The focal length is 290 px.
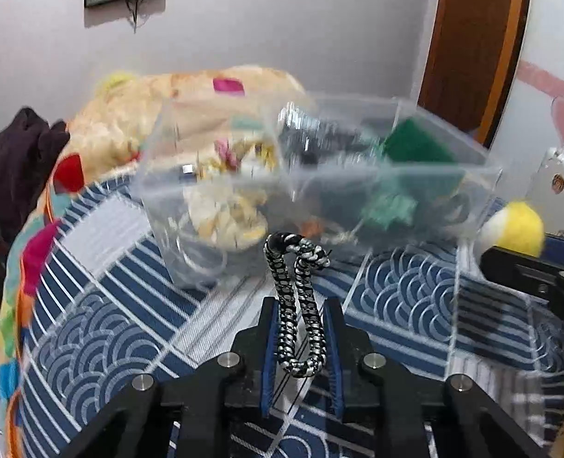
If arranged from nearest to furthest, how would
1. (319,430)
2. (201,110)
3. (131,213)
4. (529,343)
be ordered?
(319,430) → (529,343) → (131,213) → (201,110)

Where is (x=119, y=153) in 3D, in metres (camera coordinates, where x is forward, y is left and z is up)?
(0.492, 0.330, 0.151)

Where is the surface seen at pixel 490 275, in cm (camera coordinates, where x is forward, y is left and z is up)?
(11.2, -10.2, -2.3)

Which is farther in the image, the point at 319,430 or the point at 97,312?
the point at 97,312

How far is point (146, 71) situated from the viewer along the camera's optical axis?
1142 mm

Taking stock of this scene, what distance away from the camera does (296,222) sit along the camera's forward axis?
0.493 ft

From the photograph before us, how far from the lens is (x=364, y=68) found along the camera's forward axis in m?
1.674

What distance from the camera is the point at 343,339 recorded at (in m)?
0.091

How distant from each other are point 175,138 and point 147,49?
1274 mm

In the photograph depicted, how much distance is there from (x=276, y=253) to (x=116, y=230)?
5.59 inches

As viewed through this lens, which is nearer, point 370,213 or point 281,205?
point 281,205

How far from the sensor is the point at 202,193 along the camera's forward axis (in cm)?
12.0

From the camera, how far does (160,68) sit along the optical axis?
1.168 meters

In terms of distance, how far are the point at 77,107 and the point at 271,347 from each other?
1554mm

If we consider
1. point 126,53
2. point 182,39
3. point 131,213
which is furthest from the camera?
point 182,39

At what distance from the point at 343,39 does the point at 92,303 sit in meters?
1.873

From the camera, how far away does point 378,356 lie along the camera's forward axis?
0.256 feet

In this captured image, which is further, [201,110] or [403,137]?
[201,110]

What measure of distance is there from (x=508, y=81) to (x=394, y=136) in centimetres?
121.7

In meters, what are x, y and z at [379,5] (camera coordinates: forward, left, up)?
(1.367, -0.603, 1.484)

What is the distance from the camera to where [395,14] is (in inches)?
56.75

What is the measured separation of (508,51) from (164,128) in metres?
1.336

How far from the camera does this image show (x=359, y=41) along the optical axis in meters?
1.517
